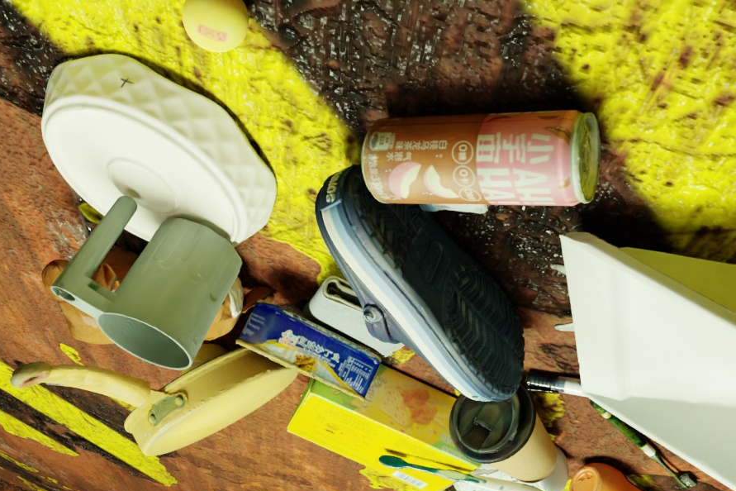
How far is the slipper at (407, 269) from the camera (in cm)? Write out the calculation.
Edges: (319, 191), (516, 392)
Actual span parallel to the image plane: about 22.7 cm
Span in the image = sqrt((516 - 319)^2 + (392 - 191)^2) = 281 px
Focal length: about 760 px
Distance from the camera = focal length * actual span / span in the image = 760 * 22.7 / 281 = 61.4 cm
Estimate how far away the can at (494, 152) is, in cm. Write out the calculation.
Edges: (360, 156), (600, 156)
Actual span parallel to the image plane: about 15.4 cm
Span in the image = 600 - 360 = 240 px
Distance from the camera = focal length * actual span / span in the image = 760 * 15.4 / 240 = 48.8 cm
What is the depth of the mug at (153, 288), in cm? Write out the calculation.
Edges: (83, 244), (216, 314)
Actual span parallel to the image plane: about 12.6 cm
Span in the image = sqrt((216 - 83)^2 + (314 - 244)^2) = 150 px
Distance from the camera = focal length * actual span / span in the image = 760 * 12.6 / 150 = 63.8 cm
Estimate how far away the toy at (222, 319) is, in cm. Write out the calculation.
Edges: (56, 299), (271, 289)
Actual span parallel to the image plane: about 21.5 cm
Span in the image = sqrt((271 - 56)^2 + (299 - 289)^2) = 215 px
Distance from the camera = focal length * actual span / span in the image = 760 * 21.5 / 215 = 76.0 cm
